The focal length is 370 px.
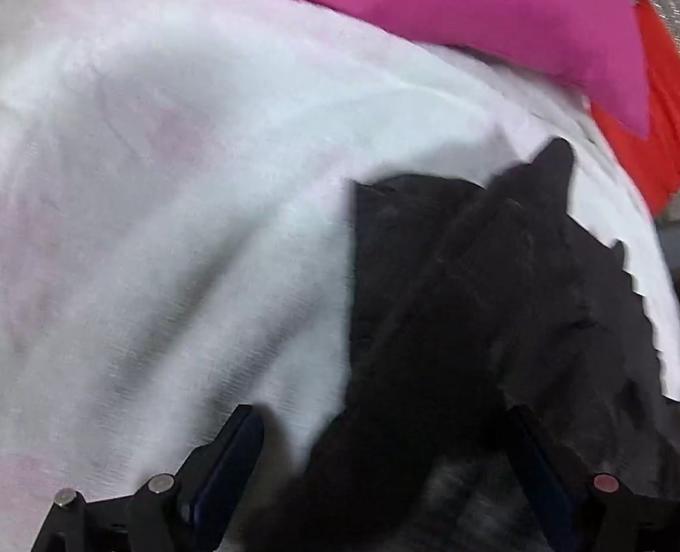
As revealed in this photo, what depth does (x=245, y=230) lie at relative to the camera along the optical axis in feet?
0.45

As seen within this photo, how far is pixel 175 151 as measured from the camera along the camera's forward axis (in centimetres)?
13.1

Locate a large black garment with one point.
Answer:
(457, 321)

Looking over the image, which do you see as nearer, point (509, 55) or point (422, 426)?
point (422, 426)

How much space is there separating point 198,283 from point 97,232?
0.146ft

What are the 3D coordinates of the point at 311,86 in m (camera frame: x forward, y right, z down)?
(0.172, -0.017, -0.100)

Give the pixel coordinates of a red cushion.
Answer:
(671,120)

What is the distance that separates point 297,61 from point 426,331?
155 mm

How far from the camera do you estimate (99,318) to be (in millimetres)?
104

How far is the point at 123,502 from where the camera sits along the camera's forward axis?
63mm

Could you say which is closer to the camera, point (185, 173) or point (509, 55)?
point (185, 173)

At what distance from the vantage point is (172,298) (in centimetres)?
11.8

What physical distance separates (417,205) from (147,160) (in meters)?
0.12

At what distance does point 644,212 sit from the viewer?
47.8 centimetres

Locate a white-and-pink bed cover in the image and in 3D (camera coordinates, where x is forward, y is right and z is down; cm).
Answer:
[113, 202], at (11.5, -8.5, -2.9)

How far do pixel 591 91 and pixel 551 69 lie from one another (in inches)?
2.28

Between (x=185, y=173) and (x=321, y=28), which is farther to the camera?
(x=321, y=28)

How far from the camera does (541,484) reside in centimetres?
7.2

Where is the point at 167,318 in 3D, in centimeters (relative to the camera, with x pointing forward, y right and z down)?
(11.5, -6.0, 1.3)

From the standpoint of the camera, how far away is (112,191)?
116 mm
